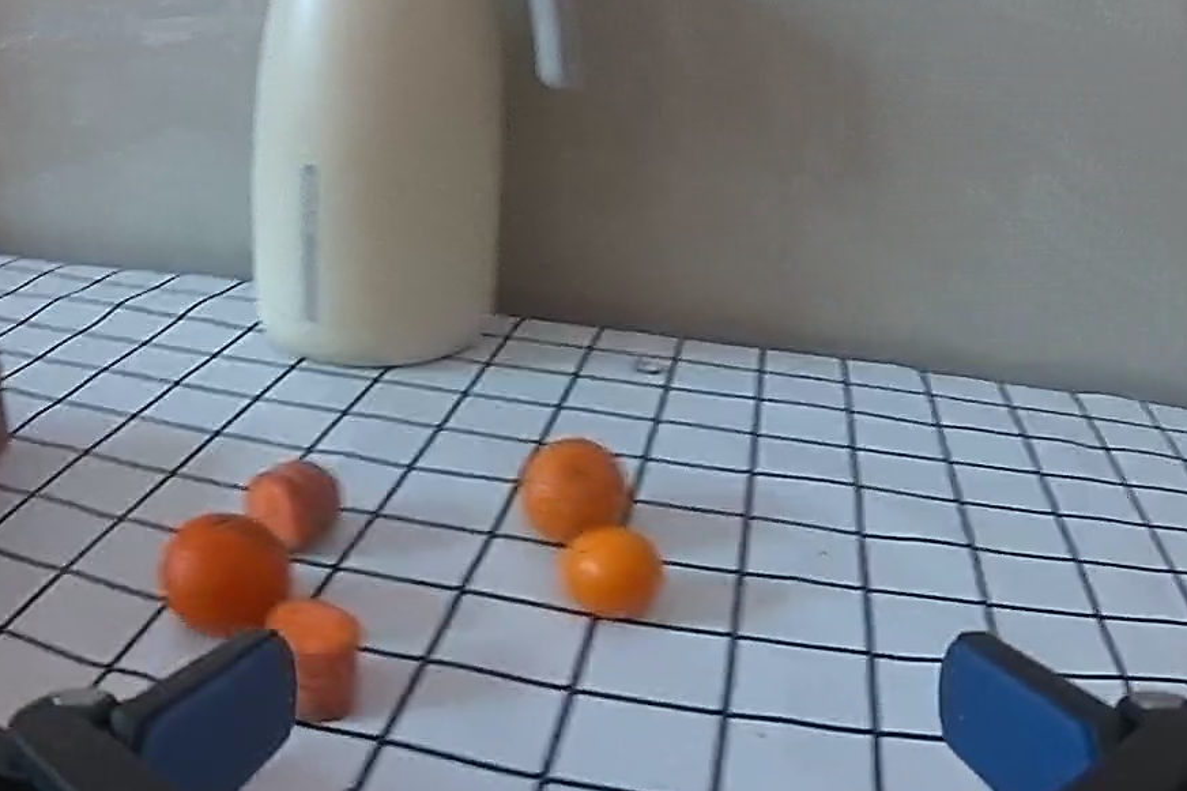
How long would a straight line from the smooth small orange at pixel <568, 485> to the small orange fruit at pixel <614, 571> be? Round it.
5cm

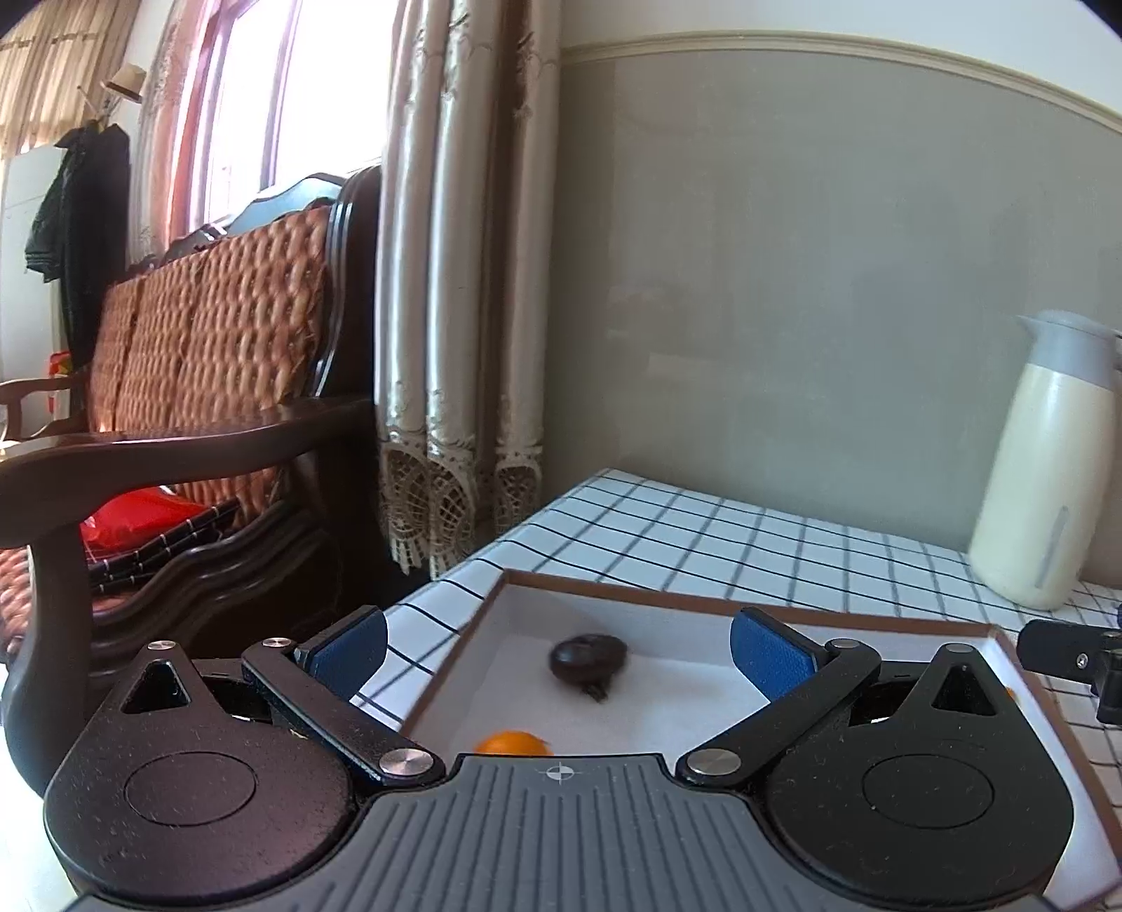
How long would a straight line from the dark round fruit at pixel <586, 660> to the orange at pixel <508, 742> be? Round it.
8cm

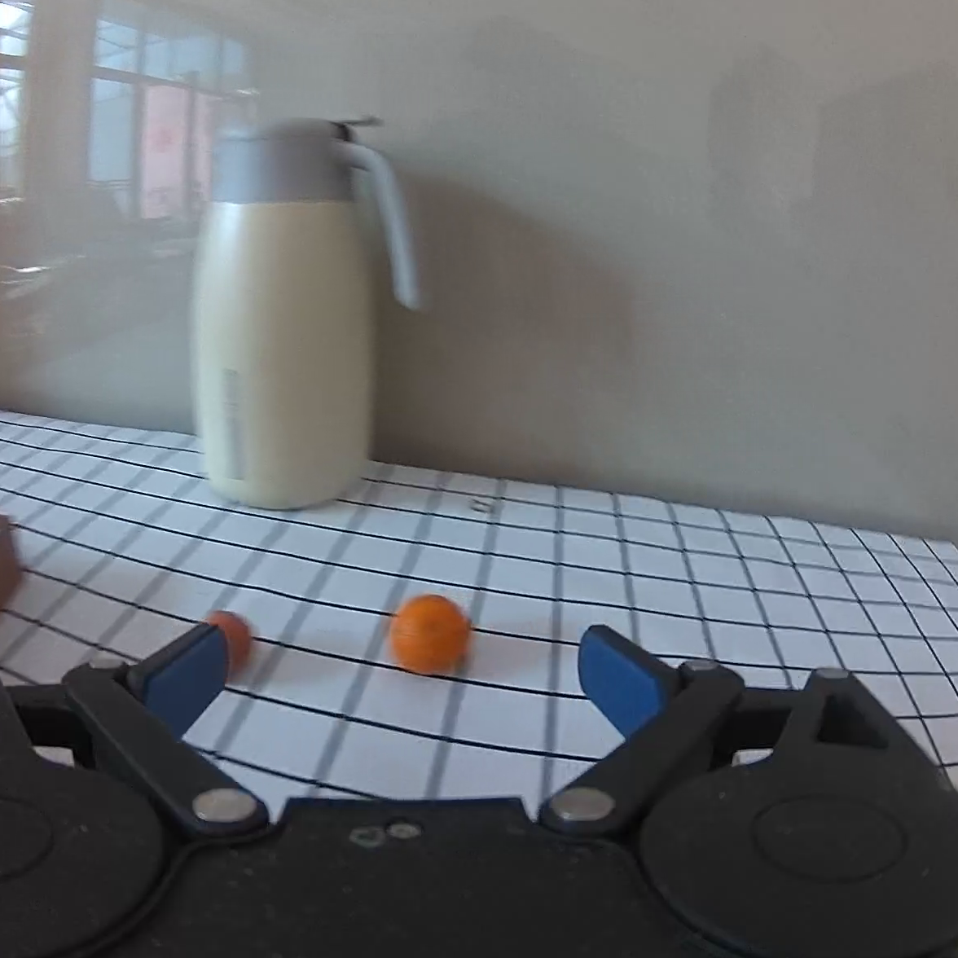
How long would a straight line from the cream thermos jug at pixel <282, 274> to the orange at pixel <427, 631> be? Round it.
24cm

